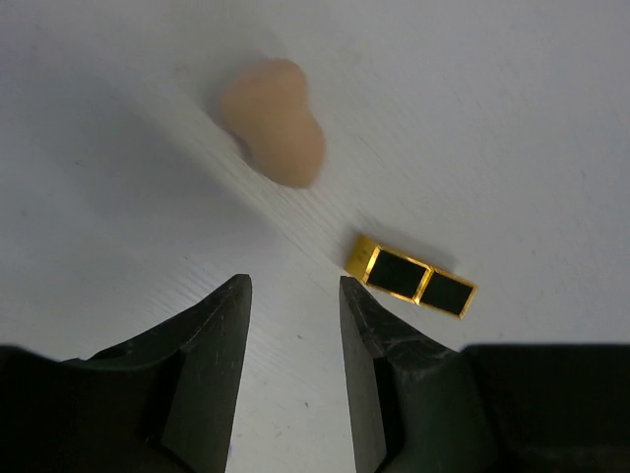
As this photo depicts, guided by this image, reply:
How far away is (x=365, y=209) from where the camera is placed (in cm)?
21.1

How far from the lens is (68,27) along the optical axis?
0.149 meters

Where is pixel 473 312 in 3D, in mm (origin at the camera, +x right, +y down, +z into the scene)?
(110, 48, 255)

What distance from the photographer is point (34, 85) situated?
0.151 meters

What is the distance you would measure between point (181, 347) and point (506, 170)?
0.222 m

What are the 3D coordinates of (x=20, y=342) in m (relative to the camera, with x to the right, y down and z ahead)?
(-0.132, 0.047, 0.175)

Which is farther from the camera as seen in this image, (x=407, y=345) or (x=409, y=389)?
(x=407, y=345)

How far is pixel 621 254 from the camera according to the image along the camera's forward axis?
0.284m

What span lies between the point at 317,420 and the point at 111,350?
0.634 feet

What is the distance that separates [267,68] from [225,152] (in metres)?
0.042

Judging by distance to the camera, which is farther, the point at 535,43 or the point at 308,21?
the point at 535,43

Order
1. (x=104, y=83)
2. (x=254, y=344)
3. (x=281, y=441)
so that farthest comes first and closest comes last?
1. (x=281, y=441)
2. (x=254, y=344)
3. (x=104, y=83)

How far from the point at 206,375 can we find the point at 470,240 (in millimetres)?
199

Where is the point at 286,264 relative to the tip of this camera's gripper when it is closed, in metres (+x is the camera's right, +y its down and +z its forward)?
(-0.006, -0.004, 0.056)

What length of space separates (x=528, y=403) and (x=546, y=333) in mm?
302

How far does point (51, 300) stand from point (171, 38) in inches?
5.02

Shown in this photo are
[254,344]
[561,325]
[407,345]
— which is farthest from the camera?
[561,325]

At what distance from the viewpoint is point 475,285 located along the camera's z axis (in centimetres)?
24.8

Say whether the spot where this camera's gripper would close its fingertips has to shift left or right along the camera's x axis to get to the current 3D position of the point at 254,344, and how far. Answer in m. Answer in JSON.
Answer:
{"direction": "left", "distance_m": 0.024}

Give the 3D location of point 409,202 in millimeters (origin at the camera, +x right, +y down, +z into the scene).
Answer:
(58, -21, 218)

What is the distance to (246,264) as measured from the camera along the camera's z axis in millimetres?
199

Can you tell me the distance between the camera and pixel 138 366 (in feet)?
0.200

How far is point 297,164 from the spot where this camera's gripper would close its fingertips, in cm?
6.7

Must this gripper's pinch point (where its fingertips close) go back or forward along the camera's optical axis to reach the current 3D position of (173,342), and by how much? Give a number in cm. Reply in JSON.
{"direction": "back", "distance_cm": 6.8}

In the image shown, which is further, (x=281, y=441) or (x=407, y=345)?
(x=281, y=441)

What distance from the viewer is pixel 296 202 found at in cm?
19.8

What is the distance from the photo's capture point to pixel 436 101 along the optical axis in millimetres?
206
